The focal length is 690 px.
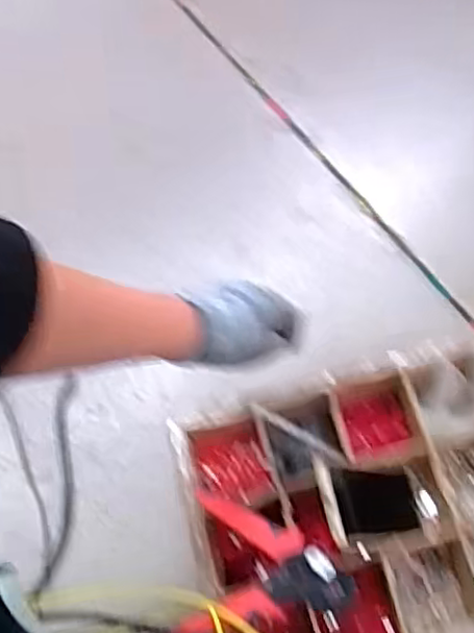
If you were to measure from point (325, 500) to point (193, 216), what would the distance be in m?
0.478

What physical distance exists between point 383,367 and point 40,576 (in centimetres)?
42.4

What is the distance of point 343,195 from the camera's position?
88.4 centimetres

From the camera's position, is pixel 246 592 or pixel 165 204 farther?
pixel 165 204

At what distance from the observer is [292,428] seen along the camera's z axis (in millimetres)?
684

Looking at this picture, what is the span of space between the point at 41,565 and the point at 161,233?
0.437 metres

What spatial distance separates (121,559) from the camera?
0.734 metres

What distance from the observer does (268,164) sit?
0.927m

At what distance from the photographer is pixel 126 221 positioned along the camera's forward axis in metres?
0.971

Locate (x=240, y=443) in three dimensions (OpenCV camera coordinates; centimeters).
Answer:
(0.4, 13.7, 73.0)

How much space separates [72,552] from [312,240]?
0.460 meters

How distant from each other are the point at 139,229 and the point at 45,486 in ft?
1.176

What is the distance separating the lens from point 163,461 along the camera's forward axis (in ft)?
2.539

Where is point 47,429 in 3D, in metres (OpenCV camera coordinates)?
(-0.209, 0.129, 0.796)

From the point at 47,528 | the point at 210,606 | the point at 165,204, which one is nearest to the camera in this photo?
the point at 210,606

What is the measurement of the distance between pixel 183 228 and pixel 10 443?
34.5cm

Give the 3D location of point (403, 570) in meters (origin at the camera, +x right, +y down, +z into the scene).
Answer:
(0.168, 0.259, 0.666)

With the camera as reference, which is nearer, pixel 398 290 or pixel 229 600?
pixel 229 600

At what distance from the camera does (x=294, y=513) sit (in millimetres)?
632

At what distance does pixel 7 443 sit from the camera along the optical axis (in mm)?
793

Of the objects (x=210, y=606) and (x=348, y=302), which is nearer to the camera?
(x=210, y=606)

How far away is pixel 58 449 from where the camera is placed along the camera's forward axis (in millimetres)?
789

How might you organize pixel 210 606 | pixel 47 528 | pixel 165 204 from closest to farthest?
1. pixel 210 606
2. pixel 47 528
3. pixel 165 204
